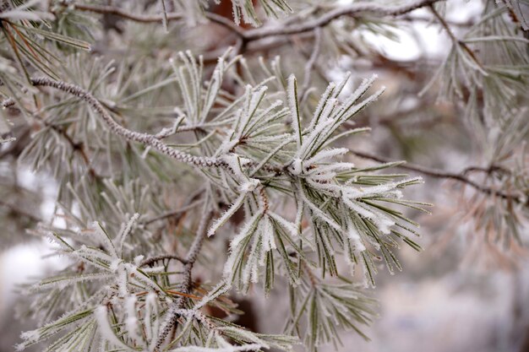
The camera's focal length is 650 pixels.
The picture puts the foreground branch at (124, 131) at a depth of 48.9 centimetres.
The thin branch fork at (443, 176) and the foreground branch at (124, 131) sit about 35.1 centimetres from each other.
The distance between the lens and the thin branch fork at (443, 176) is 68.0 centimetres.
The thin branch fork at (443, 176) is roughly 0.7 centimetres across.
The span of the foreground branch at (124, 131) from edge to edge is 0.6 centimetres.
